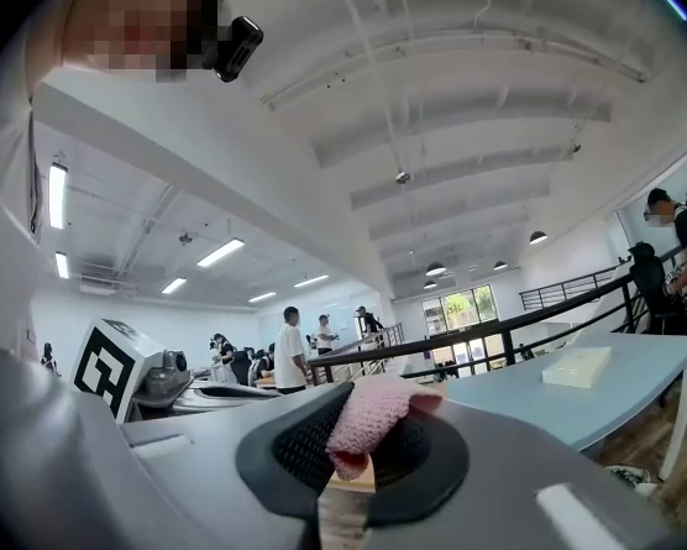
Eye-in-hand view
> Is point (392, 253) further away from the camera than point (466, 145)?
Yep
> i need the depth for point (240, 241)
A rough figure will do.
The scene depth at point (240, 241) is 296 cm.
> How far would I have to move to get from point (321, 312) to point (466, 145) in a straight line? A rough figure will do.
The Euclidean distance from point (321, 312) to point (466, 145) measures 626 cm.
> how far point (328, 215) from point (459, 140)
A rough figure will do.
Point (459, 140) lies at a distance from point (328, 215) of about 277 cm.
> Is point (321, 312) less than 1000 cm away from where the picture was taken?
Yep
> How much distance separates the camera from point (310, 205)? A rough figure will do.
The camera sees point (310, 205) at a depth of 228 cm.
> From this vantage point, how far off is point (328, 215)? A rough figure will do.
The scene depth at point (328, 215) is 276 cm.
